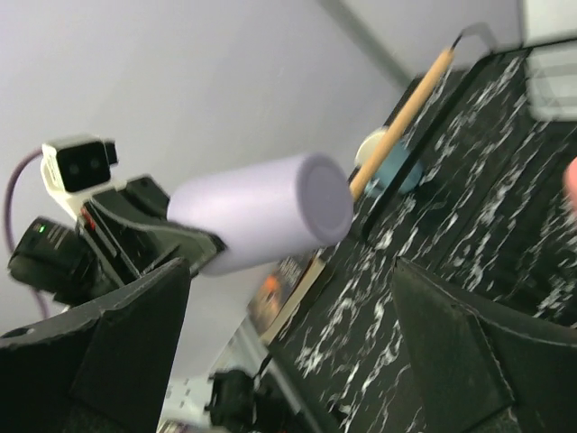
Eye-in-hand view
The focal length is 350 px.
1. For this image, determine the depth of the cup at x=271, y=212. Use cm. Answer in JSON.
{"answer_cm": 22.1}
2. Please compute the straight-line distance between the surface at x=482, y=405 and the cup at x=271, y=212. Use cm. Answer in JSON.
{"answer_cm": 16.1}
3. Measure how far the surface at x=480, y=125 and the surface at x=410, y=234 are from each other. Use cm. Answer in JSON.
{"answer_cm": 23.0}
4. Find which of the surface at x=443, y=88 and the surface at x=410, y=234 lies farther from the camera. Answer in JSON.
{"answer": "surface at x=443, y=88"}
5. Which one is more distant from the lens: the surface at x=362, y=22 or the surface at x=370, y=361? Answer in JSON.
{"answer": "surface at x=362, y=22"}
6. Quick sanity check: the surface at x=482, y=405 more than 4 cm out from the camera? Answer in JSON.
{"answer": true}
